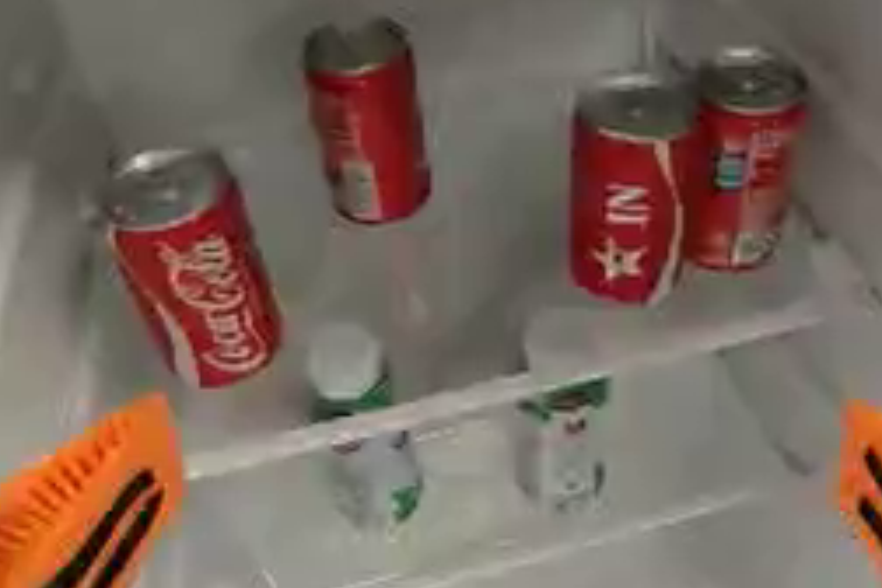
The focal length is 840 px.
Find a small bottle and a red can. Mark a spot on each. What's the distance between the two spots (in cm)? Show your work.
Small bottle: pixel (379, 474), depth ≈ 49.7 cm
Red can: pixel (183, 246), depth ≈ 33.6 cm
Gap across the image ≈ 14.7 cm
Depth gap = 49.7 - 33.6 = 16.1 cm
Straight-line distance = √(gap across the image² + depth gap²) = √(14.7² + 16.1²) = 21.8 cm
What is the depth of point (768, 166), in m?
0.390
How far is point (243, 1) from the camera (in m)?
0.519
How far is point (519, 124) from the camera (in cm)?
60.6
